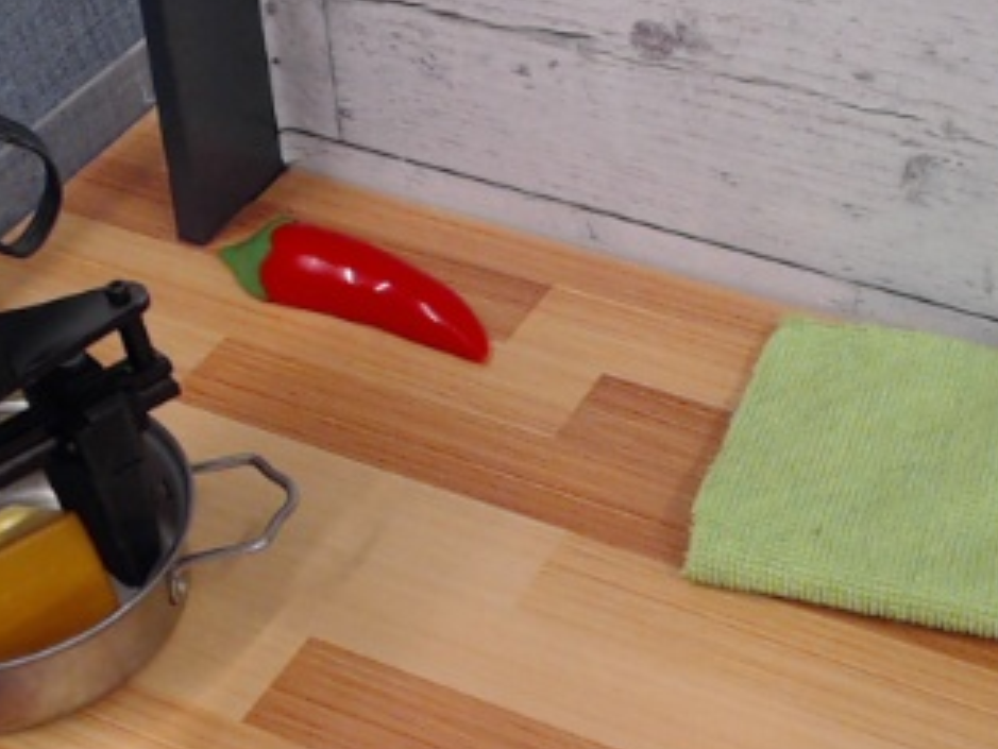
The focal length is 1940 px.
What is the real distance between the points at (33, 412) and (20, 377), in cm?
2.1
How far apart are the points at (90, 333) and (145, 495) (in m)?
0.042
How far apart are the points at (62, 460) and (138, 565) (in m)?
0.031
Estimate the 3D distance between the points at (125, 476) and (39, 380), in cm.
3.1
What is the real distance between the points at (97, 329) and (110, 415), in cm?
1.9
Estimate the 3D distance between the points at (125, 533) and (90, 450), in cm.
2.6
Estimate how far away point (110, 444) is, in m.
0.443
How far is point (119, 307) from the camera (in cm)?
43.9
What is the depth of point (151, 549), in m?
0.465
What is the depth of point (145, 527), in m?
0.460
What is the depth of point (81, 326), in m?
0.435
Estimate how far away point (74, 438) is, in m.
0.440
